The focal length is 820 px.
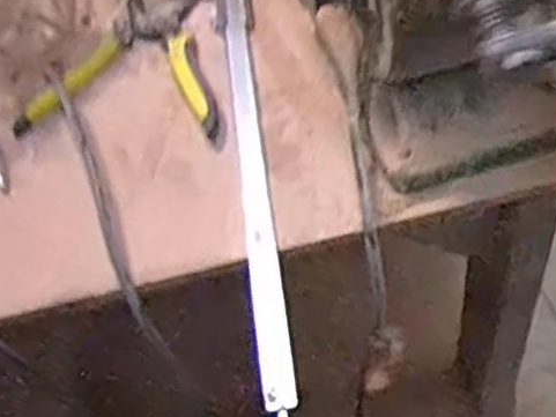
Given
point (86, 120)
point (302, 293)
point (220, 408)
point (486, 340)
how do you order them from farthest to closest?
point (486, 340)
point (220, 408)
point (86, 120)
point (302, 293)

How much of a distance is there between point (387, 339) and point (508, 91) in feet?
0.604

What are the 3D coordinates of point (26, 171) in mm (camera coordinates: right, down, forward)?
(-164, -25, 554)

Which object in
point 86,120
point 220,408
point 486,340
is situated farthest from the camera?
point 486,340

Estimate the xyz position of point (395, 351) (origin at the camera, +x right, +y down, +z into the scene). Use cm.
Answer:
(8.2, 9.9, 57.3)

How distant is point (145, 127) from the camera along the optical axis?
56.3 cm

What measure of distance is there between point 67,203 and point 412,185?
22.2 cm

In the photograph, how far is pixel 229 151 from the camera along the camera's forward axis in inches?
21.57

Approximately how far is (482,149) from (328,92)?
4.69 inches

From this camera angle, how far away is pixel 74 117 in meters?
0.568

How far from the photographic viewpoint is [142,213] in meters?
0.536

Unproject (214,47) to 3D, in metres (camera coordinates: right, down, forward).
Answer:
(-0.046, -0.117, 0.599)

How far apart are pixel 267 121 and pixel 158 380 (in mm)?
200

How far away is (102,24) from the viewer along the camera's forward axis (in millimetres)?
618

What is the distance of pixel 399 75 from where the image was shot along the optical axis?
18.44 inches

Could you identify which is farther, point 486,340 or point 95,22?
point 486,340

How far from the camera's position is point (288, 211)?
0.514 meters

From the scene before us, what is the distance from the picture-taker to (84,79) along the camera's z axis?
59.0 cm

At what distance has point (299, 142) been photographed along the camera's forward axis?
54.6cm

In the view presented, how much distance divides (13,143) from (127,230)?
103 millimetres

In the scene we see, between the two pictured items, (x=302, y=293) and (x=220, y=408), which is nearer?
(x=302, y=293)

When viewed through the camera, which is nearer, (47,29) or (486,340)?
(47,29)

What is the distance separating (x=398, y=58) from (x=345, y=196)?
0.346 feet
